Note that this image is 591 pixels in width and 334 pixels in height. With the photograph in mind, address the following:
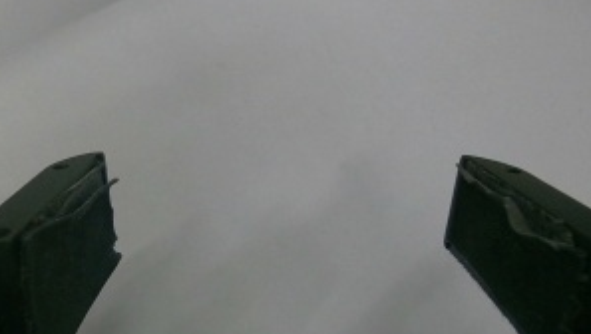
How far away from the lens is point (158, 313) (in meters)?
0.111

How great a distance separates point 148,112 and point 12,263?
0.089 meters

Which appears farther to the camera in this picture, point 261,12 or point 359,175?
point 261,12

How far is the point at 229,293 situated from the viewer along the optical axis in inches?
4.62

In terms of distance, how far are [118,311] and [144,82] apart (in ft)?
0.259

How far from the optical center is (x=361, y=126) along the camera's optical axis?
155 mm

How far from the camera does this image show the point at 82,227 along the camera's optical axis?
79 mm

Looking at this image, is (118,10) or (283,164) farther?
(118,10)

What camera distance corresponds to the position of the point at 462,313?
12.7 cm

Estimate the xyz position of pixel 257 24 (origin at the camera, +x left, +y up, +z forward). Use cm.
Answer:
(1.5, 5.6, 17.2)

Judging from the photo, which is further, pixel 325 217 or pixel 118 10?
pixel 118 10

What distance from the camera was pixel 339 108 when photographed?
15.7 centimetres

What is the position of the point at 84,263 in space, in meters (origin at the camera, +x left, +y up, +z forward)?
(0.041, -0.019, 0.079)

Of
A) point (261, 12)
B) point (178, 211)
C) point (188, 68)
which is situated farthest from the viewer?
point (261, 12)

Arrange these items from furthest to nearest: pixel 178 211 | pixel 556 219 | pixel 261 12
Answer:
pixel 261 12, pixel 178 211, pixel 556 219

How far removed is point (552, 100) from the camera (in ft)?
0.582

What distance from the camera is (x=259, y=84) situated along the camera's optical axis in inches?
6.16

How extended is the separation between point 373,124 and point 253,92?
4.4 cm

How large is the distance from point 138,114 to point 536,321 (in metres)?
0.123

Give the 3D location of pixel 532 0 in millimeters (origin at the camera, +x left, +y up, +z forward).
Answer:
(-105, 74, 208)

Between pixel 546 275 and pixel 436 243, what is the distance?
61mm

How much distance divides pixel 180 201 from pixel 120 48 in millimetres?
67

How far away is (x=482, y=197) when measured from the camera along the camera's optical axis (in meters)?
0.091
